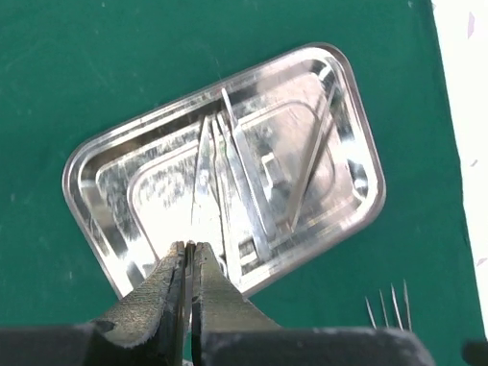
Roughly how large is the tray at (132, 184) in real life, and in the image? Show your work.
Real size: about 25.5 cm
Edges: (93, 249), (369, 129)
Apparent size = sqrt((369 - 93)^2 + (249 - 129)^2) = 301 px
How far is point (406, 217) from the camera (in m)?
0.364
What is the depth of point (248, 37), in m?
0.291
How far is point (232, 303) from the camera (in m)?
0.084
